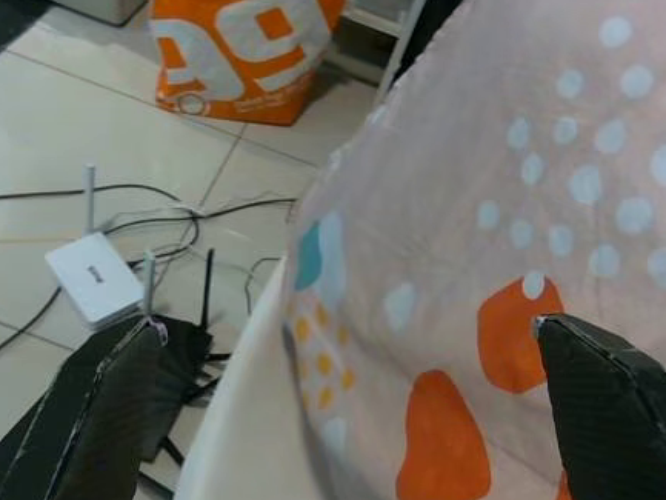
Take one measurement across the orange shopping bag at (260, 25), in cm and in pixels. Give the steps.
True span ≈ 31.9 cm
Opposite edges: (154, 8), (329, 36)
Span in the image = √((329 − 154)² + (36 − 8)²) = 177 px
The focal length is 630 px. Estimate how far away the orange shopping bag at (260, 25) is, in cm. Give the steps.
Distance = focal length × true span ÷ span in the image = 630 × 31.9 ÷ 177 = 113.5 cm
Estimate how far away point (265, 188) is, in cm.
119.1
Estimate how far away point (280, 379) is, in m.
0.537
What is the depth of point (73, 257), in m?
0.982
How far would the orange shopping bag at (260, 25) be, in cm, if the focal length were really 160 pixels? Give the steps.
Distance = focal length × true span ÷ span in the image = 160 × 31.9 ÷ 177 = 28.8 cm
